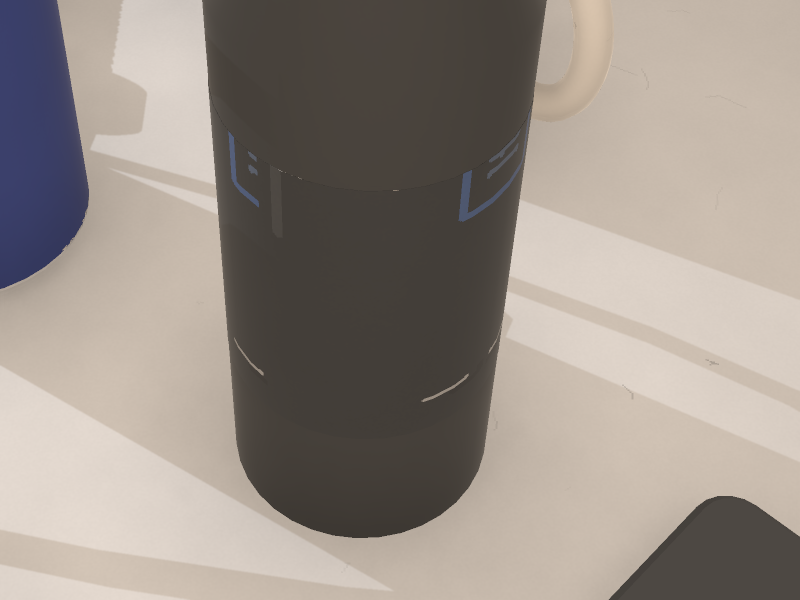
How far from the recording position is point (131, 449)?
37.1cm

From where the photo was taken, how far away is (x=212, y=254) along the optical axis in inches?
16.17

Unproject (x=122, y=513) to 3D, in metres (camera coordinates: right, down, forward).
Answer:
(-0.064, 0.049, 0.360)

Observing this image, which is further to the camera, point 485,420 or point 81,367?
point 81,367

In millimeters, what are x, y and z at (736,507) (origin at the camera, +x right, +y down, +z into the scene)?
(76, 47, 353)

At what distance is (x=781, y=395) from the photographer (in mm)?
388

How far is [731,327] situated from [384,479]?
0.369 ft

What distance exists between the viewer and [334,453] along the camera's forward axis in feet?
1.089

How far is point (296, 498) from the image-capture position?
352 mm

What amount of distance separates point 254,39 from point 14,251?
15.5 cm

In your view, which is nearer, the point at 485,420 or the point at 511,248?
the point at 511,248

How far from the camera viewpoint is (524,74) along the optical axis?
26.9cm

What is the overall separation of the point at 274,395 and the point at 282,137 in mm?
77

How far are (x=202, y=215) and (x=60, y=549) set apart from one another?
0.106 m

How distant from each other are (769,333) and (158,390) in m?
0.155

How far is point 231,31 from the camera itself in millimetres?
257

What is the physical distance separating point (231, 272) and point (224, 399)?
0.251 feet

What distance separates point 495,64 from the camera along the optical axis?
257 mm

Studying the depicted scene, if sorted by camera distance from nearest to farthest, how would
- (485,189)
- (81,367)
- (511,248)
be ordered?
(485,189), (511,248), (81,367)

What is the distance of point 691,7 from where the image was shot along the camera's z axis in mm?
482

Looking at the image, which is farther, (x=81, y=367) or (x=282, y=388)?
(x=81, y=367)

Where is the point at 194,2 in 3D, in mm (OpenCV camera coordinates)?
(-62, -90, 475)

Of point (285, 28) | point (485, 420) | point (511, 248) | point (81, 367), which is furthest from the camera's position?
point (81, 367)
